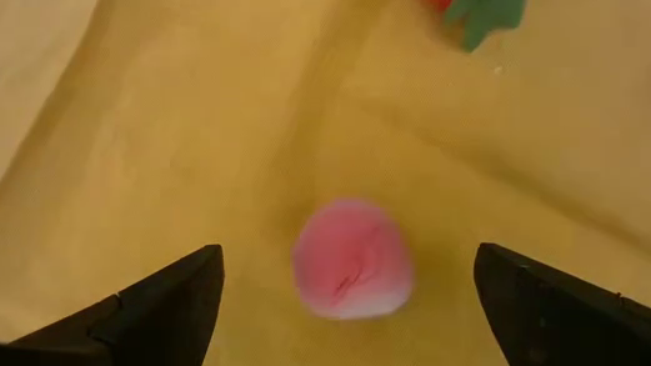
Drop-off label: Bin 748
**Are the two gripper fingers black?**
Yes, both gripper fingers are black.

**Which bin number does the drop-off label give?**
Bin 748

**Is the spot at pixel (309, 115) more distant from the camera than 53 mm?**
yes

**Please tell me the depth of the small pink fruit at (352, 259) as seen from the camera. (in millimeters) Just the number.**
98

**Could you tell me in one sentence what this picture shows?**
A blurry close-up looks down between two black gripper fingers at a rounded pink object on creased yellowish cloth-like material, with part of a red and green item at the top edge.

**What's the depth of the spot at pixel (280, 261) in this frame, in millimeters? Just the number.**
118

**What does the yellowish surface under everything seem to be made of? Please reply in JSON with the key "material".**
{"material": "fabric or a similar thin, creased sheet"}

